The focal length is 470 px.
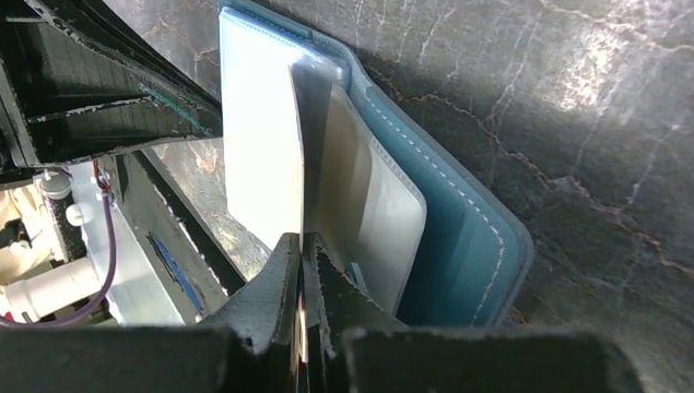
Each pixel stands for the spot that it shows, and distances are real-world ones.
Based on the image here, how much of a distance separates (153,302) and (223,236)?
0.879 feet

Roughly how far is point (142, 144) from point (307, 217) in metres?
0.100

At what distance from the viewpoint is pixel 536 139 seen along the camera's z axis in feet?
0.339

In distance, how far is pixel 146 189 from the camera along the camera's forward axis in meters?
0.378

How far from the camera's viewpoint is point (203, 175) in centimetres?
26.9

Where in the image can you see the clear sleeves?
(372, 198)

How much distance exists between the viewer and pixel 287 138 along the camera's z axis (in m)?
0.155

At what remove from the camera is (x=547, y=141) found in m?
0.102

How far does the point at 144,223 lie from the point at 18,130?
246 mm

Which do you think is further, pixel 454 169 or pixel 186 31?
pixel 186 31

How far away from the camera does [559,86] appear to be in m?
0.096

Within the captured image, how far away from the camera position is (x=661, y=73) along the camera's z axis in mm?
82

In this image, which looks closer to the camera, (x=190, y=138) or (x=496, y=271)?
(x=496, y=271)

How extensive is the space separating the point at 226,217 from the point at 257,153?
0.098 meters

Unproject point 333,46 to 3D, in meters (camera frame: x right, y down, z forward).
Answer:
(-0.004, -0.045, 0.141)

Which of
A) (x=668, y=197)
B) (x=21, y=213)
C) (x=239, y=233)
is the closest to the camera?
(x=668, y=197)

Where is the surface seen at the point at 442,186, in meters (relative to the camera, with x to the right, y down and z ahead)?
(0.022, -0.003, 0.113)

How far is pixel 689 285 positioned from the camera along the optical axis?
90 millimetres
